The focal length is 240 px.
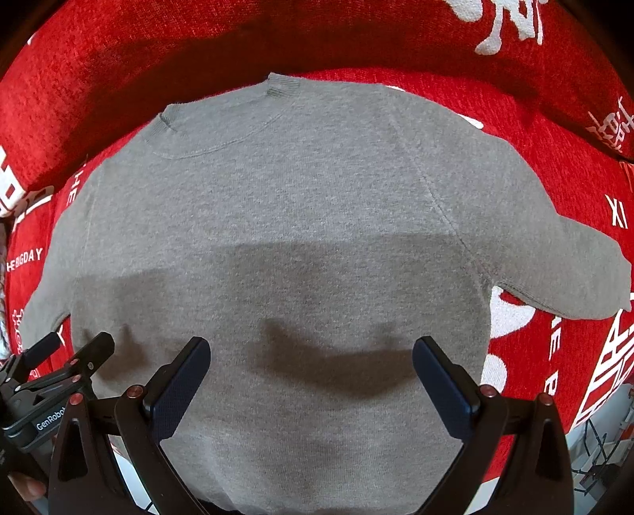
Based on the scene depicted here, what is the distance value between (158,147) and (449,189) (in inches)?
10.56

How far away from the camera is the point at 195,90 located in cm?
17.3

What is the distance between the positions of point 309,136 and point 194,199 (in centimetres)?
10.3

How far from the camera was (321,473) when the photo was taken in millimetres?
140

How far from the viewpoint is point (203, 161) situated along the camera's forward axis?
0.177m

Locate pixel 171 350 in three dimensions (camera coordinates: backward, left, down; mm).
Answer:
(-163, 111, 64)

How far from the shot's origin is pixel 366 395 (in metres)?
0.145

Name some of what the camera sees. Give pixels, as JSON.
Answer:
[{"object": "wire rack", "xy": [594, 456]}]

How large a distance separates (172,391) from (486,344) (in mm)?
190

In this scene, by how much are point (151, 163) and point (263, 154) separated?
0.122 metres

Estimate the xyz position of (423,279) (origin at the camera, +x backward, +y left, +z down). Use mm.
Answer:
(-149, -76, 6)

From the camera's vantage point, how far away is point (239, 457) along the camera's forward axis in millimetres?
148

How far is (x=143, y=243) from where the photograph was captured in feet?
0.562

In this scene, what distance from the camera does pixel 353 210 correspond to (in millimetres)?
160

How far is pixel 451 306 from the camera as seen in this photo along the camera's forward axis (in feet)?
0.471
